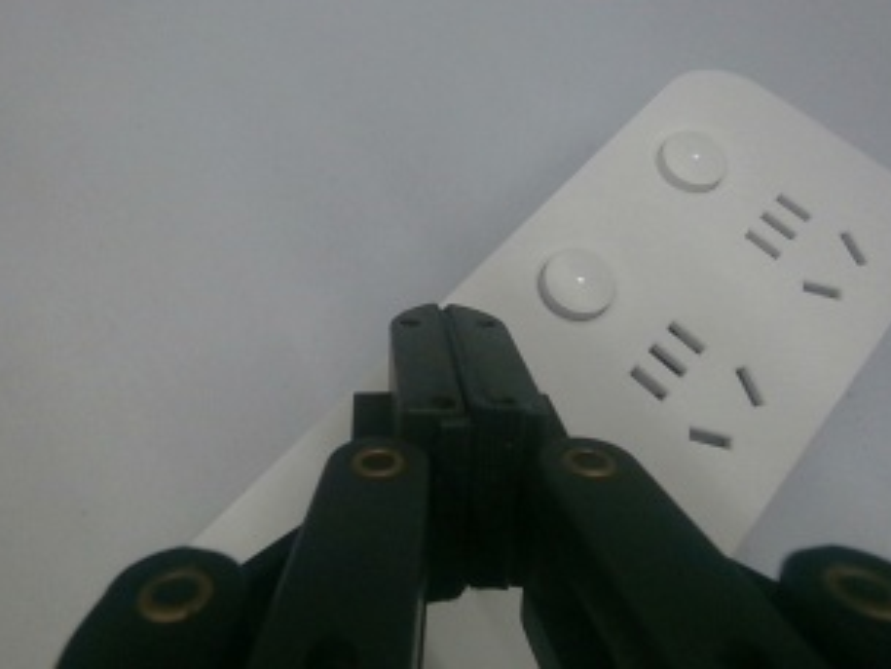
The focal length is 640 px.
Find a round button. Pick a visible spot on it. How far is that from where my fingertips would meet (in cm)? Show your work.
Where the fingertips would meet: pixel (423, 355), depth ≈ 11.2 cm
Round button: pixel (576, 284), depth ≈ 12.4 cm
Ahead = object depth − fingertip depth = 12.4 − 11.2 = 1.2 cm
Right of the fingertips ≈ 3.1 cm
Down from the fingertips ≈ -1.3 cm
Straight-line distance = √(ahead² + right² + down²) = √(1.2² + 3.1² + (-1.3)²) = 3.6 cm
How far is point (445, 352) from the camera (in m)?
0.086
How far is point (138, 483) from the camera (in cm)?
13.7
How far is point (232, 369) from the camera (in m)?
0.148
